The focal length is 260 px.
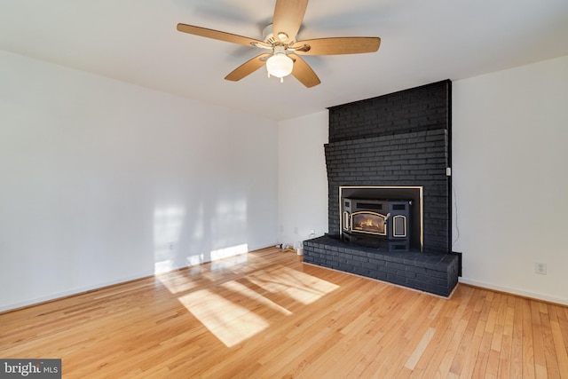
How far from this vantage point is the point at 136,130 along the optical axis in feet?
11.2

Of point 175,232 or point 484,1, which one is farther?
point 175,232

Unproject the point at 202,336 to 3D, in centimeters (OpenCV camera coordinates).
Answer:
(-68, 123, 218)

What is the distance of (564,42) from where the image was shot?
7.85 feet

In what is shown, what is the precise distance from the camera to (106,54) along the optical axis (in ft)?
8.43

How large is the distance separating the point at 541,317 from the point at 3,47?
18.5 ft

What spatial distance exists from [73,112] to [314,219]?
12.2ft

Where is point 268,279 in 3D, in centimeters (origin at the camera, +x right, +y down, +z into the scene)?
(-20, 117, 342)

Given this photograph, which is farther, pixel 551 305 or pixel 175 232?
pixel 175 232

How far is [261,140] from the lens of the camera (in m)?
4.99

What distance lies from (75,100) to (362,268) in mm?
4000

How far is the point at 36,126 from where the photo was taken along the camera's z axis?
2721 millimetres

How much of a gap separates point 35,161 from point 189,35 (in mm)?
2098

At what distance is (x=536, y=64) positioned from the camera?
2.81 m

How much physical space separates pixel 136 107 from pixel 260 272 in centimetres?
275

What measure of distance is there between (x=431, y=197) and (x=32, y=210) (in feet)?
15.0

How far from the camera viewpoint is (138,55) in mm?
2578

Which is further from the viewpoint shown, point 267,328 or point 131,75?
point 131,75

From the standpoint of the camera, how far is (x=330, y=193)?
14.4ft

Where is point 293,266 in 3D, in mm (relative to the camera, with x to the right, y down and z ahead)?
(140, 1163, 3945)

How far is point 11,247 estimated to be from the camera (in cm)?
259

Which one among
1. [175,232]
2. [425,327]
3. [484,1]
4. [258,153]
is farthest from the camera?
[258,153]

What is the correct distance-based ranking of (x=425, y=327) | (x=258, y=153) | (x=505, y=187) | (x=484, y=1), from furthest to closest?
(x=258, y=153) > (x=505, y=187) > (x=425, y=327) > (x=484, y=1)
